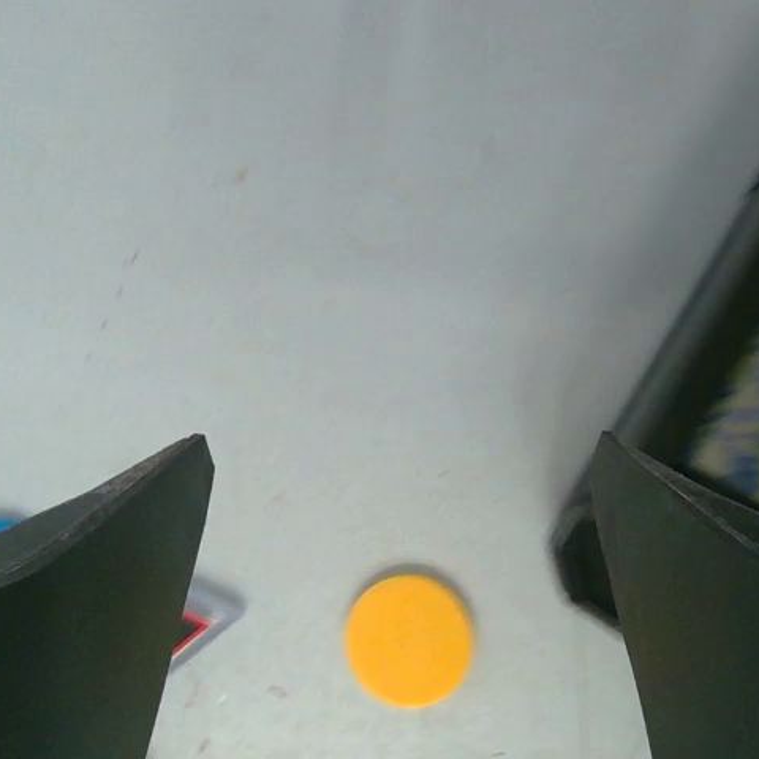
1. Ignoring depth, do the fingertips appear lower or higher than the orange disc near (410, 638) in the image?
higher
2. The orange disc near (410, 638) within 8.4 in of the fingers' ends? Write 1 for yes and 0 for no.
1
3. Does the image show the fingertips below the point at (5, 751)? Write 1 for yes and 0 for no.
0
